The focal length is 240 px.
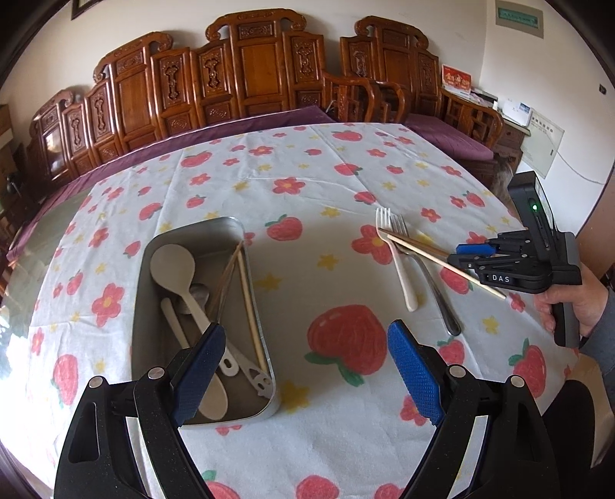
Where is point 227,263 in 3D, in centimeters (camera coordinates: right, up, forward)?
(-9.6, -0.3, 27.4)

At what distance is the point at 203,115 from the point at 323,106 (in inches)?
25.08

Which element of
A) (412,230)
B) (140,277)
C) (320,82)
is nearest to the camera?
(140,277)

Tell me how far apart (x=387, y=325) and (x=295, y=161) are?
35.7 cm

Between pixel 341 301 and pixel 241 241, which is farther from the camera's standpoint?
pixel 241 241

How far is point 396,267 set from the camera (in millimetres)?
271

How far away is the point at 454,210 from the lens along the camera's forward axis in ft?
1.14

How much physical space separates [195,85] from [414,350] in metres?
1.35

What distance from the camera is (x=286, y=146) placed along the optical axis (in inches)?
19.38

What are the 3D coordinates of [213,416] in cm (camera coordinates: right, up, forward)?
(-7.5, -12.5, 14.9)

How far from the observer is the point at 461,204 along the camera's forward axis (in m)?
0.36

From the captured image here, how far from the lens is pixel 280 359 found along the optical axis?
0.21 m

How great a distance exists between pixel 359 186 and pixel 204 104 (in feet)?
3.47

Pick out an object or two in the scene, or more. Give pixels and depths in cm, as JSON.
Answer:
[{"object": "metal tray", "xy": [191, 230], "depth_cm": 25.0}, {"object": "chopsticks", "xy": [418, 249], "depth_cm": 28.3}, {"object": "white spoon", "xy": [173, 264], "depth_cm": 24.1}]

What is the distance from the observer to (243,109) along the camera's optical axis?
1002 millimetres

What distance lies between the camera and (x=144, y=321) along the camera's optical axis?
7.29 inches

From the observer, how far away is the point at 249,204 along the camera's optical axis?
354mm

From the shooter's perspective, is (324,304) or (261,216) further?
(261,216)
